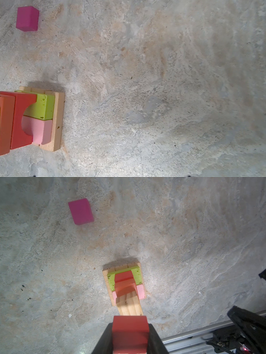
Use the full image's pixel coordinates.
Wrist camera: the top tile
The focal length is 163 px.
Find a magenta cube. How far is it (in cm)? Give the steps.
Pixel: (27, 18)
Opposite edges: (17, 17), (38, 19)
Apparent size = √((38 − 17)² + (19 − 17)²) = 21 px
Physical size ≈ 3.3 cm
Depth = focal length × physical size ÷ apparent size = 163 × 3.3 ÷ 21 = 25.6 cm
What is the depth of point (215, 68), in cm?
16.4
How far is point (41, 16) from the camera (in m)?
0.254
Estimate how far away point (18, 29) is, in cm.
25.8
